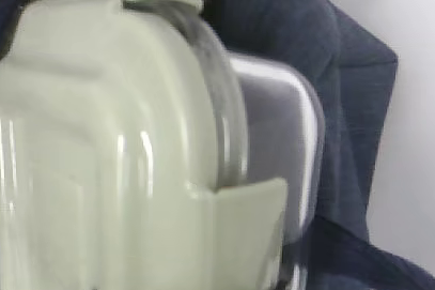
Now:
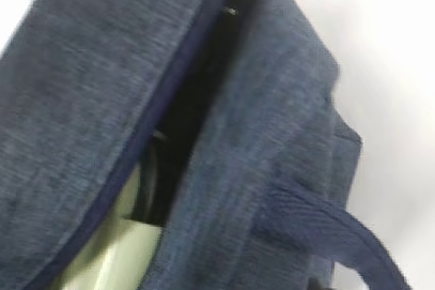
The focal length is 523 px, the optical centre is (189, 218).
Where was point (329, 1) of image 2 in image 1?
out of view
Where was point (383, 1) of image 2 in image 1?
out of view
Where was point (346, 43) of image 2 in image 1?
out of view
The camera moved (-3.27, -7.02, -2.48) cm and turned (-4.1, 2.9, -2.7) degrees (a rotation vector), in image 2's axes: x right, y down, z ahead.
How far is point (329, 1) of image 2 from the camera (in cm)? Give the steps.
Same point in image 1: out of view, so can't triangulate
Depth ≈ 34.8 cm
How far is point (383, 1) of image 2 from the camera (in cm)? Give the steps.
Same point in image 1: out of view, so can't triangulate
Depth ≈ 33.7 cm
